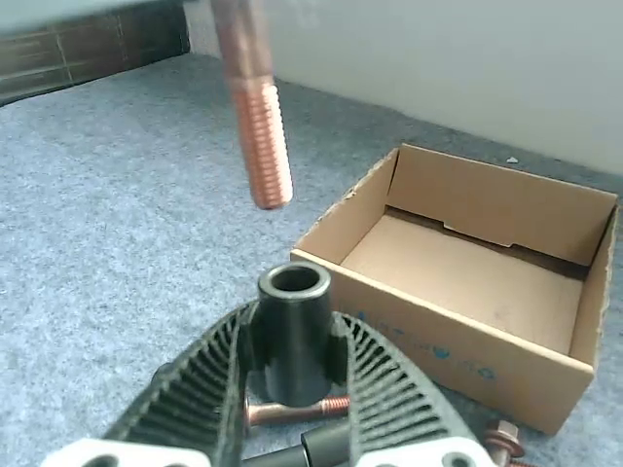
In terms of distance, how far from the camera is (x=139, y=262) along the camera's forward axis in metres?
0.318

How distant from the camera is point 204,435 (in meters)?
0.080

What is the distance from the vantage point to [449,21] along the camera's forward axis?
0.444 metres

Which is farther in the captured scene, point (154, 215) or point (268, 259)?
point (154, 215)

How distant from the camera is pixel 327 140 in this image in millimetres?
470

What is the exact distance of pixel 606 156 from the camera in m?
0.409

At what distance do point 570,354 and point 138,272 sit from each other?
27.6 cm

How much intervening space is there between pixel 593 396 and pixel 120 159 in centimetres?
43.7

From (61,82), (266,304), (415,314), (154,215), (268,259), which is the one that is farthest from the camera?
(61,82)

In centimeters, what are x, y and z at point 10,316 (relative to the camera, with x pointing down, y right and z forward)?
(5.2, -19.8, 27.8)

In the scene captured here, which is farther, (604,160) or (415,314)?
(604,160)

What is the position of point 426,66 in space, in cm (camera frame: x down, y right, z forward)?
(-18.3, 11.4, 48.1)

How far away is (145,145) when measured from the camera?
0.468 metres

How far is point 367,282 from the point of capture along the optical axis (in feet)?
0.723

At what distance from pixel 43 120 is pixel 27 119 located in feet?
0.071

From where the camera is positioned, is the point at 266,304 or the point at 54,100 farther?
the point at 54,100

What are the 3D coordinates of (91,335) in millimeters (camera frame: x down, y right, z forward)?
(61, -140, 266)

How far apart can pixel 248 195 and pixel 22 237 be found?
17.8cm

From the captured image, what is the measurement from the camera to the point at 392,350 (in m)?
0.103

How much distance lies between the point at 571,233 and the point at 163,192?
326mm

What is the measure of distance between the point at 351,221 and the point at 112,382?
0.175 m

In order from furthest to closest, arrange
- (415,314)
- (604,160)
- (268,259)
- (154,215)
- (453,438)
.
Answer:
(604,160) → (154,215) → (268,259) → (415,314) → (453,438)

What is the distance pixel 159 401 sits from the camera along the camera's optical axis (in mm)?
85
